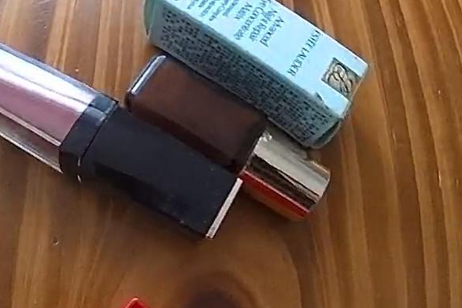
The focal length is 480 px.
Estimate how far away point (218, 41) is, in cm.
12.6
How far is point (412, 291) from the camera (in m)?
0.141
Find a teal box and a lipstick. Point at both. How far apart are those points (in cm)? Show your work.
Teal box: pixel (203, 15), depth ≈ 12.5 cm
Lipstick: pixel (46, 111), depth ≈ 11.8 cm
Offset across the image ≈ 5.0 cm
Depth offset = 12.5 − 11.8 = 0.7 cm
Distance = √(offset across the image² + depth offset²) = √(5.0² + 0.7²) = 5.0 cm
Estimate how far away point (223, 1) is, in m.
0.127
